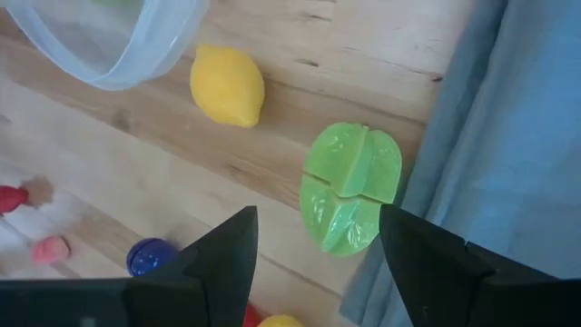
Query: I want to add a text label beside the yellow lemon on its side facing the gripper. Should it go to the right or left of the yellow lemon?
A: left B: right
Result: B
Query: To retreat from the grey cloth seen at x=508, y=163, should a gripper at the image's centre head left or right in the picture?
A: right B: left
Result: B
